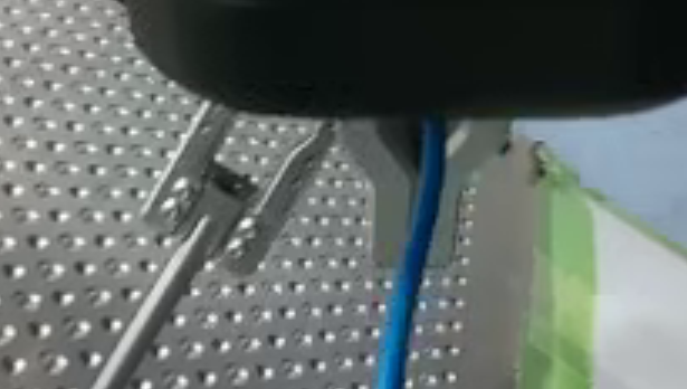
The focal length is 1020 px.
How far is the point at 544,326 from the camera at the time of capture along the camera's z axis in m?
0.54

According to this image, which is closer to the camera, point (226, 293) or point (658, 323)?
point (226, 293)

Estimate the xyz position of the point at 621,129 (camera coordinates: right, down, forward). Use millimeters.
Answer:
(221, -52, 811)

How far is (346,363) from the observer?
0.43m

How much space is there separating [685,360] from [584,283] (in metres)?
0.07

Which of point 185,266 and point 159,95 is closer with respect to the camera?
point 185,266

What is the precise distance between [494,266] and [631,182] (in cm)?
25.5

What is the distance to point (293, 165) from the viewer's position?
0.24 m

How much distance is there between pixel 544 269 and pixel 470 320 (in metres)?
0.10

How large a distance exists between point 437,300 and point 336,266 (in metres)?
0.06

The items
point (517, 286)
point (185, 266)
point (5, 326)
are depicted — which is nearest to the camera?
point (185, 266)

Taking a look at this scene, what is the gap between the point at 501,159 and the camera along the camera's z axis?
2.218 ft

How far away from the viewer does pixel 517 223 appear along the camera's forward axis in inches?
24.22

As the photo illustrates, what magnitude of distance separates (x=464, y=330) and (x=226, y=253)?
257 millimetres

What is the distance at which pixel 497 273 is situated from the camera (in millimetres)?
553

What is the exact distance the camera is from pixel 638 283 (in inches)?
25.38

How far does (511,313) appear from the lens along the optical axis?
53.0cm

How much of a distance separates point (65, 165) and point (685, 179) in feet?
1.77

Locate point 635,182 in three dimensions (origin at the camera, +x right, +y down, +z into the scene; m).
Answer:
(0.221, -0.009, 0.773)

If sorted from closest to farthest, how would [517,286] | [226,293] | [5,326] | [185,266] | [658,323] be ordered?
1. [185,266]
2. [5,326]
3. [226,293]
4. [517,286]
5. [658,323]

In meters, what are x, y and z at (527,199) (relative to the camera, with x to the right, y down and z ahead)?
(0.117, 0.003, 0.649)

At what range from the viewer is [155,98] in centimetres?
50.8
